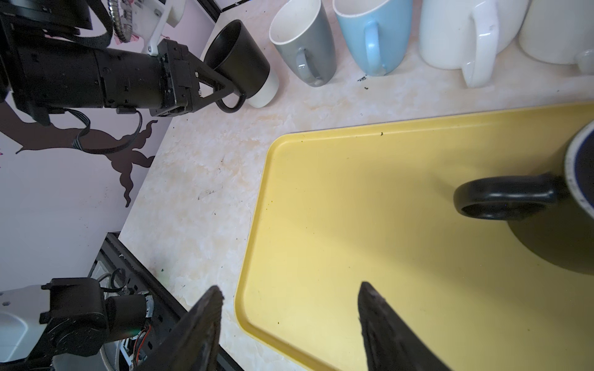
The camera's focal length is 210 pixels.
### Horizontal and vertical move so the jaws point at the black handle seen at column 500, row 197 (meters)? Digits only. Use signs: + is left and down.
[-0.137, -0.017]

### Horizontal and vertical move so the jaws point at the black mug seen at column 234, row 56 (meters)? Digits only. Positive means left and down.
[0.083, -0.101]

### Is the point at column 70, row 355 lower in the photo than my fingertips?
yes

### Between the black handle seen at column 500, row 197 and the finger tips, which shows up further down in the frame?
the finger tips

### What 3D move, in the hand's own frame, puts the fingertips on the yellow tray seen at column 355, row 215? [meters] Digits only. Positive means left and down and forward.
[-0.080, 0.065, 0.150]

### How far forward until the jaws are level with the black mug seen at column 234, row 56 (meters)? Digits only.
0.279

